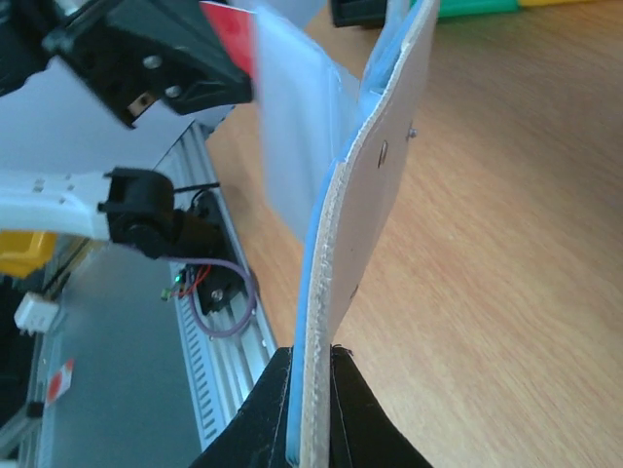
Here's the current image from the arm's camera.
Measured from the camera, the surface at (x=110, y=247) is 75.4 cm away.
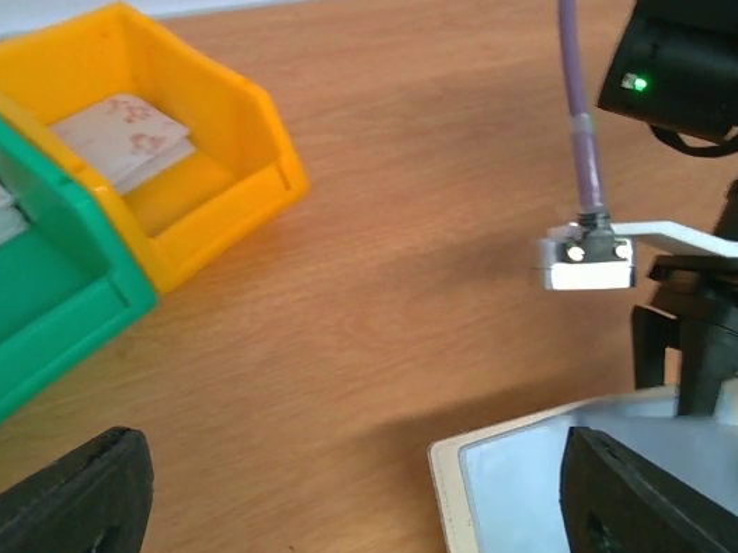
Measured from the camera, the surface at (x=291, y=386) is 30.2 cm away.
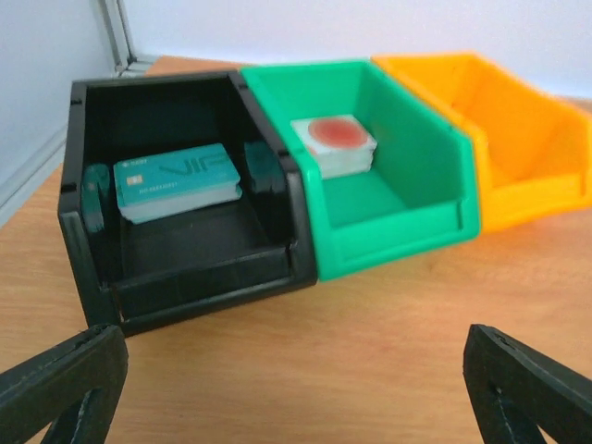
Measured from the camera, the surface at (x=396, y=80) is 29.7 cm away.
